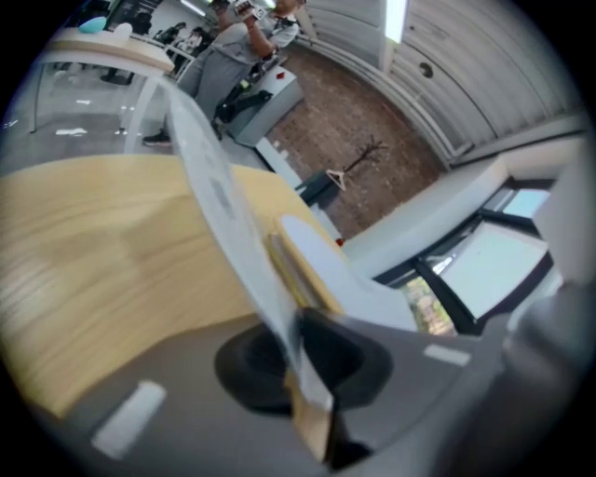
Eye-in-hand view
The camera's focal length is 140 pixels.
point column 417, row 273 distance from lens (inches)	41.7
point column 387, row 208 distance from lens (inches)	81.5
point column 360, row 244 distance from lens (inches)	68.0
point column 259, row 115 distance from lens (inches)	72.8
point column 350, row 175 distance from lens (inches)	84.8
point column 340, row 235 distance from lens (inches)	96.8
